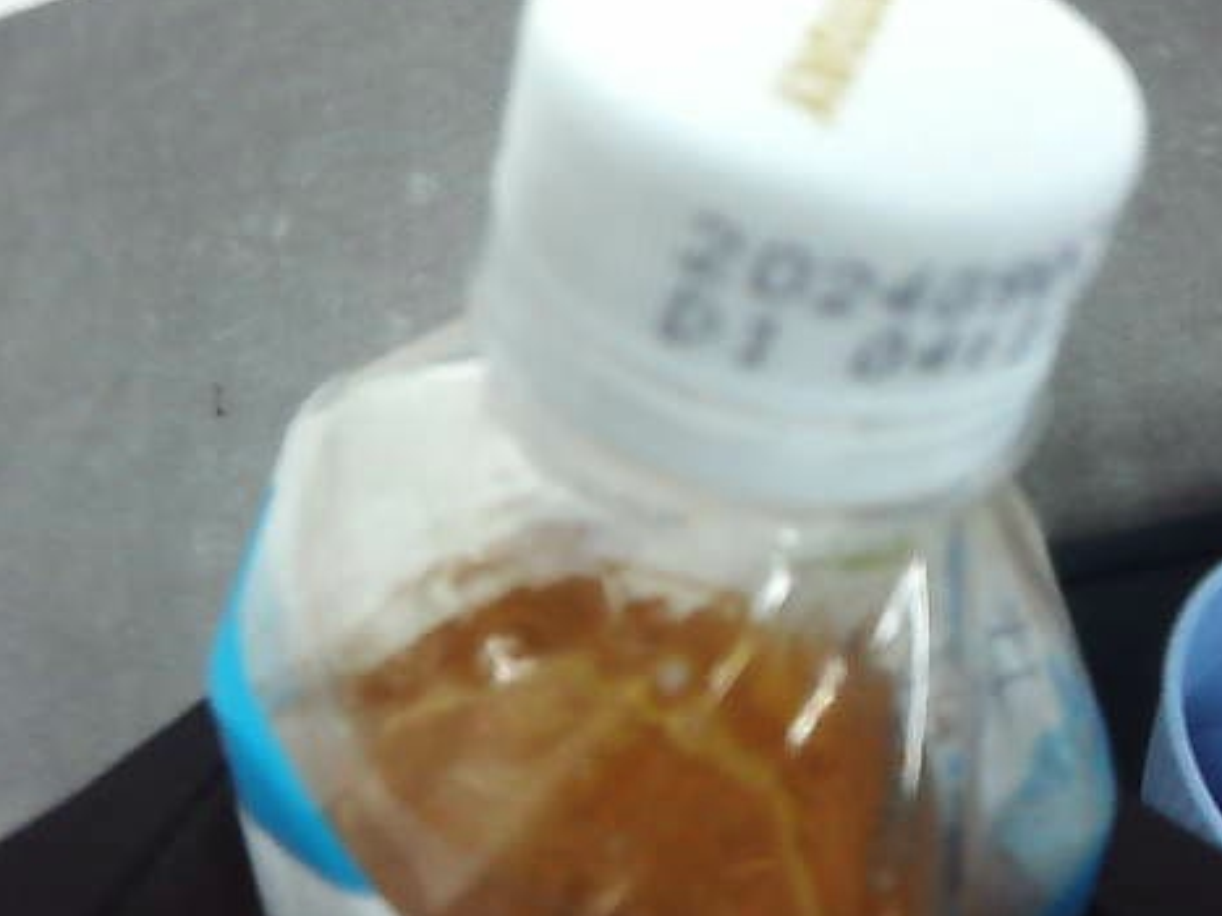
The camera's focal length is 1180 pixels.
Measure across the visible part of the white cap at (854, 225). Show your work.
Actual size ≈ 21.5 cm
Edge pixels: (507, 109), (1073, 298)
Size in pixels = √((1073 − 507)² + (298 − 109)²) = 597 px
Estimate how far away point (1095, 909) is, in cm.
7.1
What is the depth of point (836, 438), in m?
0.377
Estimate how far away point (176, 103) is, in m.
0.567
